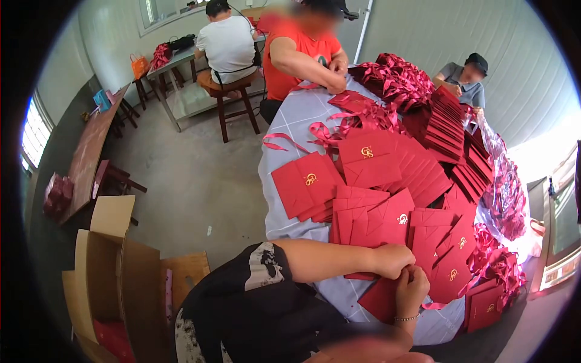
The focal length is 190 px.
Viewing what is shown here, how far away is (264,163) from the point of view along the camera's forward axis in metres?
0.536

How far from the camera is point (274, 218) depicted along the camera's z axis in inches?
17.67

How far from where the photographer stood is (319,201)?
17.34 inches

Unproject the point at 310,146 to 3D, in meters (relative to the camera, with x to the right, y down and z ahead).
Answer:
(0.011, -0.108, 0.554)

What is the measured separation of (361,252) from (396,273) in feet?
0.318

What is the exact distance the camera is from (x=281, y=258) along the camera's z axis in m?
0.309

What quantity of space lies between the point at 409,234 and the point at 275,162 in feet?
1.358

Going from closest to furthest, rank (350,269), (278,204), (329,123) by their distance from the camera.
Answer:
(350,269), (278,204), (329,123)

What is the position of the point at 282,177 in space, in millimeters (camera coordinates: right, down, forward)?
(-62, -11, 483)

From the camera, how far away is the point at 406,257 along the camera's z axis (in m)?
0.324

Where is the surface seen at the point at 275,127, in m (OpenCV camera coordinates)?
(-0.102, -0.180, 0.598)

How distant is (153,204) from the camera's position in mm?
1306

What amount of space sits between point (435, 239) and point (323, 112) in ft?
1.833

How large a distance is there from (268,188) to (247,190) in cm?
95.7

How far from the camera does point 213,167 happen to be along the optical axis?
4.671ft

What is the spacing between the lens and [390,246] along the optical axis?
35.5 cm

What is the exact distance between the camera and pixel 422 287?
0.287 meters

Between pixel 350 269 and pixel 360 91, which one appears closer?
pixel 350 269

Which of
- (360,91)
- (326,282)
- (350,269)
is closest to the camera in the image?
(350,269)

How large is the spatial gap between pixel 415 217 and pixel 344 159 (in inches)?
9.60

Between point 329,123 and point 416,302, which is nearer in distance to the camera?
point 416,302

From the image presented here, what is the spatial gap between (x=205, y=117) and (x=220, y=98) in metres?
1.019

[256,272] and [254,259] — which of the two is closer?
[256,272]
